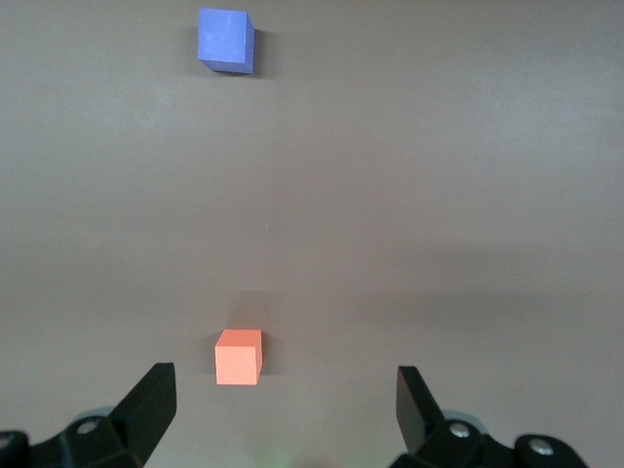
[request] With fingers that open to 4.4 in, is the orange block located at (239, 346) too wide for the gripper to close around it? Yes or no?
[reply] No
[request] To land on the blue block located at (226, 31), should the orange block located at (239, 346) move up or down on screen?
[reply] Up
